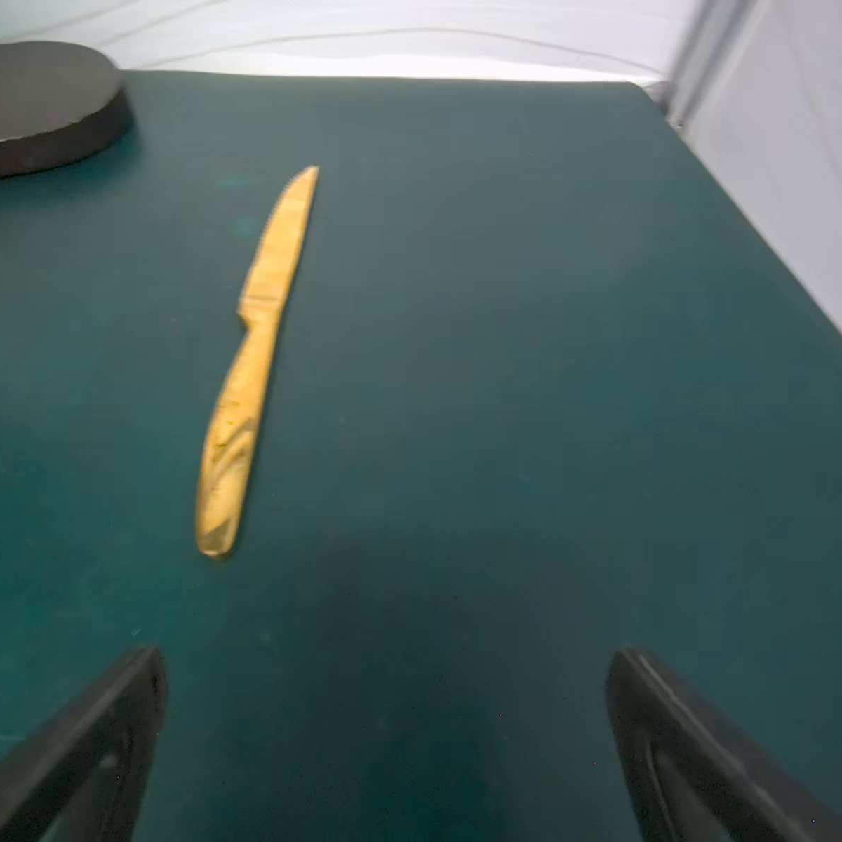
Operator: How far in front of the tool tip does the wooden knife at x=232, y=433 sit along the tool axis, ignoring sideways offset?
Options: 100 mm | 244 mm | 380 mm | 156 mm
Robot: 100 mm
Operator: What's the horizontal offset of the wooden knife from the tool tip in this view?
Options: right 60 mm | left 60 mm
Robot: left 60 mm
